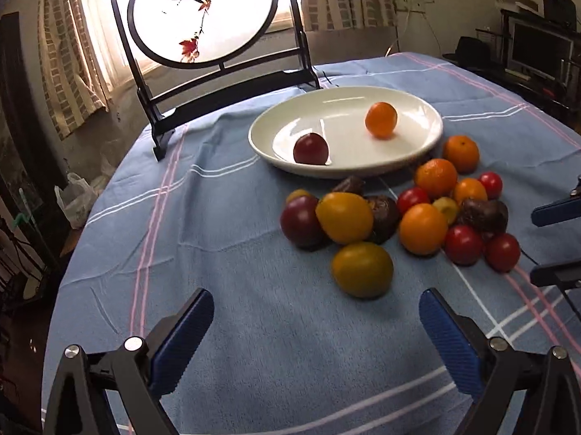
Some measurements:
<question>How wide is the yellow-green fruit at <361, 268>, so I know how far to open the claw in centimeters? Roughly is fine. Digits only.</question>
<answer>4</answer>
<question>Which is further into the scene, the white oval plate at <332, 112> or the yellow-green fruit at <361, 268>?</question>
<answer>white oval plate</answer>
